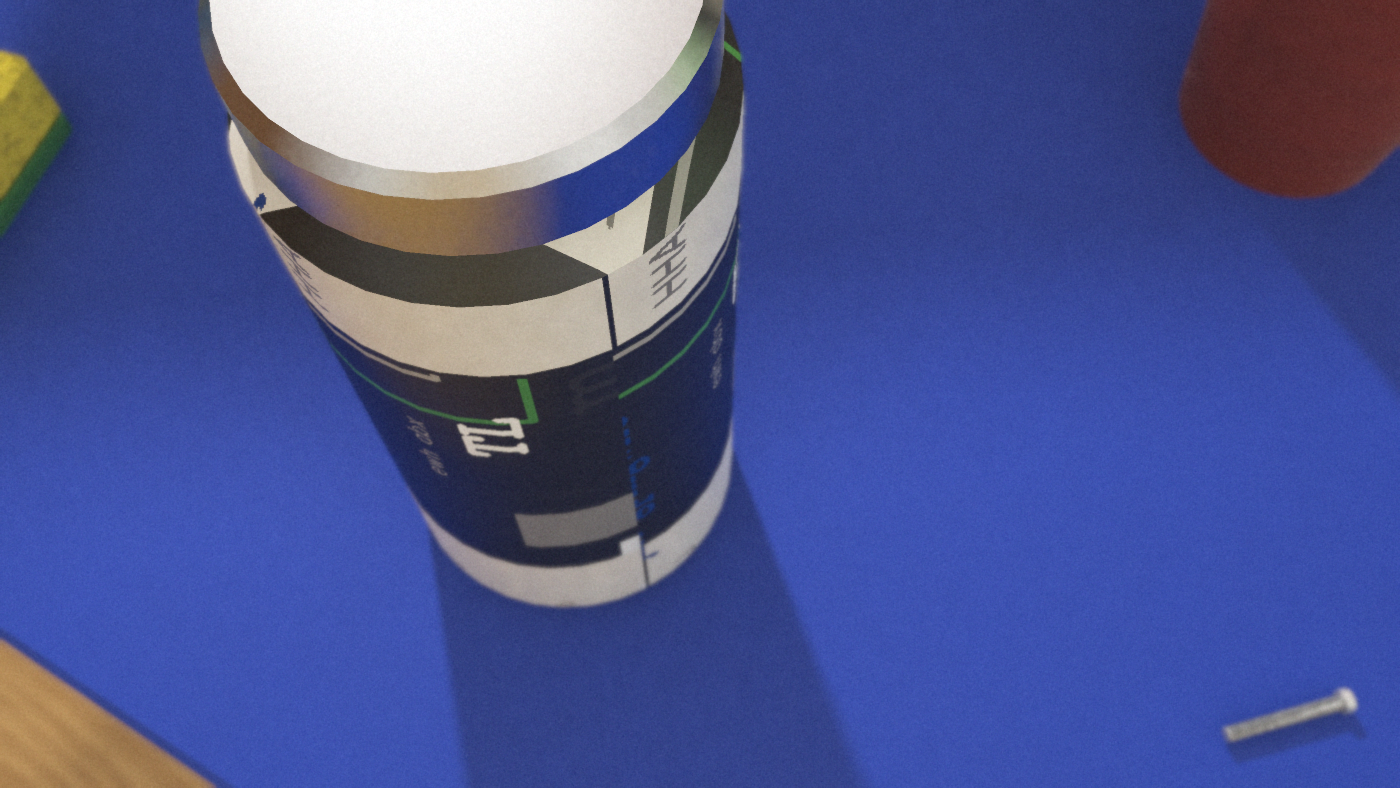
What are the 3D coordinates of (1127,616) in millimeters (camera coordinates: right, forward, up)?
(85, 262, -44)

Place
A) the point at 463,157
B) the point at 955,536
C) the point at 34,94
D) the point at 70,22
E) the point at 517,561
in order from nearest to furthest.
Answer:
the point at 463,157 < the point at 517,561 < the point at 955,536 < the point at 34,94 < the point at 70,22

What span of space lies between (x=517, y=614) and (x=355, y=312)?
11.6cm

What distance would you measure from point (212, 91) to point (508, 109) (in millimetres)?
212

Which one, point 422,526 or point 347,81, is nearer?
point 347,81

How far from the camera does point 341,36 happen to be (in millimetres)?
144

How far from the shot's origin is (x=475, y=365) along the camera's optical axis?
6.52 inches

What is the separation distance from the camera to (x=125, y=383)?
0.942ft

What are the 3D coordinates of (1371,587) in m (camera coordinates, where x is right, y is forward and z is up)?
(0.135, 0.265, -0.039)

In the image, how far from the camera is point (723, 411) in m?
0.23

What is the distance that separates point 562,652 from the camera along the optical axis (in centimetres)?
26.0

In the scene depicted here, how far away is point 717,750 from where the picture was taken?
0.825 feet

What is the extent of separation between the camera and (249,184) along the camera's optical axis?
0.16 m

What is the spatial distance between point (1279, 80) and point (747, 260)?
11.8cm

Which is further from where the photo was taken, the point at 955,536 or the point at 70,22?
the point at 70,22

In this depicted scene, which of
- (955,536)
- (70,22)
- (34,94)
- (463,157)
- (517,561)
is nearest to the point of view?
(463,157)

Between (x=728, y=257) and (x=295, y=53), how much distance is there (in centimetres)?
6.6

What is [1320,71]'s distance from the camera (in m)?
0.26

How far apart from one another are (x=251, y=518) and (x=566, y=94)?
0.16 meters

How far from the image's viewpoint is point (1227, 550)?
0.880 feet

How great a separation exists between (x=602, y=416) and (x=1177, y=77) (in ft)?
0.67

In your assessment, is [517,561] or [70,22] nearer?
[517,561]

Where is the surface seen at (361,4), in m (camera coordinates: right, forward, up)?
(-0.038, 0.146, 0.043)
